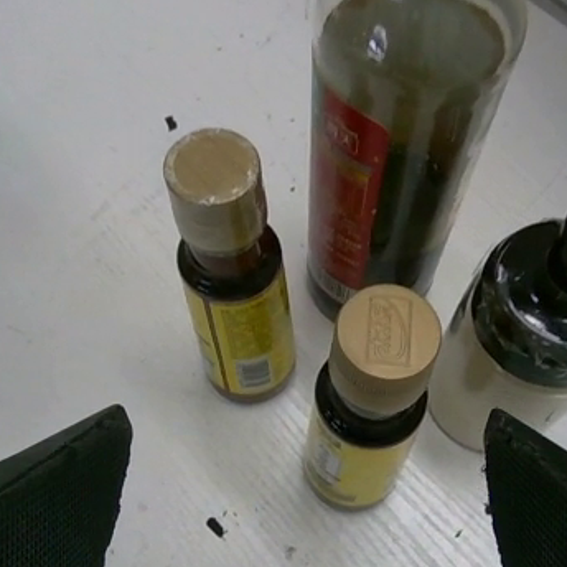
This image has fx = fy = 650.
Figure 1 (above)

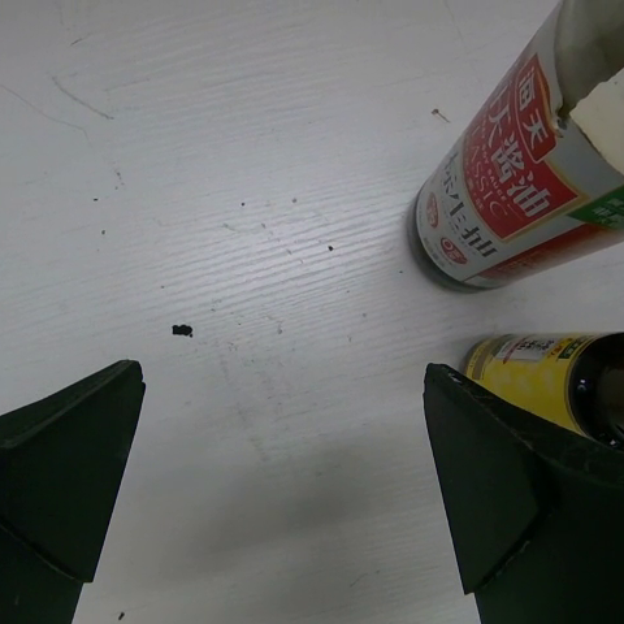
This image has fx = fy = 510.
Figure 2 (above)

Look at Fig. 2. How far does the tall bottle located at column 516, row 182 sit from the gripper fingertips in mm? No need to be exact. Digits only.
86
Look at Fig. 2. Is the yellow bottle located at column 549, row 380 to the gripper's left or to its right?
right
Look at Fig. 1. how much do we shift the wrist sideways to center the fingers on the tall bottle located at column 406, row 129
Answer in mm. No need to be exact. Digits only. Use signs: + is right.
+29
